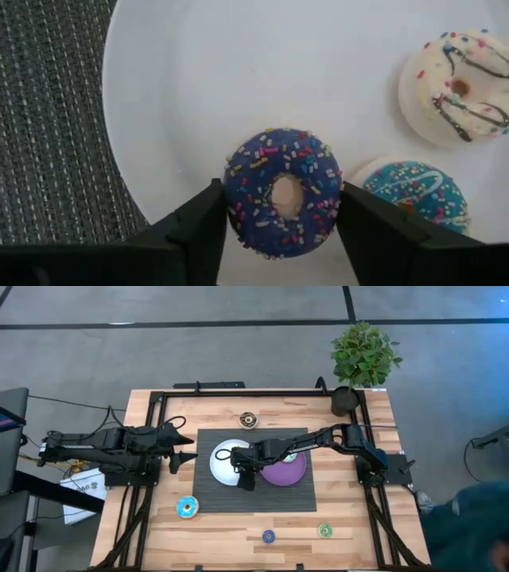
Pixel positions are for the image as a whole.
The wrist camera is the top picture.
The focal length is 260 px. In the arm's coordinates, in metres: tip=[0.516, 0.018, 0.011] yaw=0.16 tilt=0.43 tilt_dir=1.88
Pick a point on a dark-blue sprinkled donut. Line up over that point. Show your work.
Dark-blue sprinkled donut: pixel (283, 191)
Going straight down, the gripper lands at: (281, 188)
Error right in the image ≈ 0.000 m
Error up in the image ≈ 0.000 m
Image right, in the arm's axes = (cos(yaw), sin(yaw)) = (cos(0.16), sin(0.16)) = (0.987, 0.159)
Image up, in the arm's axes = (-sin(yaw), cos(yaw)) = (-0.159, 0.987)
Move = error right · image right + error up · image up = 0.000 · (0.987, 0.159) + 0.000 · (-0.159, 0.987) = (0.000, 0.000) m
Target = tip + move = (0.516, 0.018) + (0.000, 0.000) = (0.516, 0.018) m
Length of the move = √(0.000² + 0.000²) = 0.000 m
Lined up before moving (within 0.02 m)? 0.000 < 0.02, so yes
